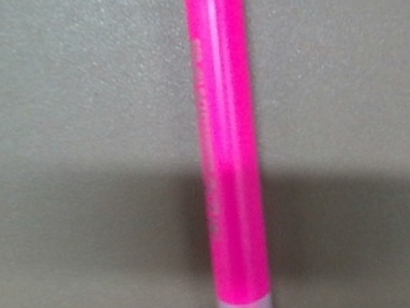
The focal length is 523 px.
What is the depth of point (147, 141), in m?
0.15
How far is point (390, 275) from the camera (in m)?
0.15
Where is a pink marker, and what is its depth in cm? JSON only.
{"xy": [230, 182], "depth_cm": 13.4}
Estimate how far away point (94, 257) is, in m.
0.15
